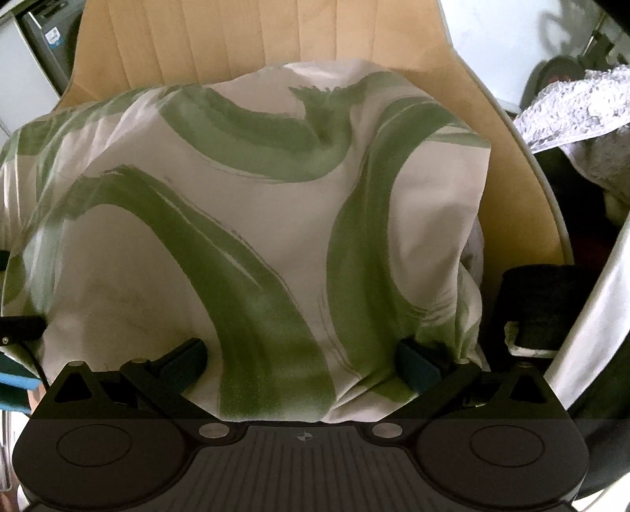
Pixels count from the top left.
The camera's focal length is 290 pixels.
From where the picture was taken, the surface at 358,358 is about 0.120 metres away.
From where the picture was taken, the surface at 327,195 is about 0.147 metres away.
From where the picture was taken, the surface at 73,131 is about 0.174 metres away.
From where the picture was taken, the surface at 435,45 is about 0.199 metres away.
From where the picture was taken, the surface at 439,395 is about 0.068 metres away.
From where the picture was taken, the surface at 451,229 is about 0.116 metres away.
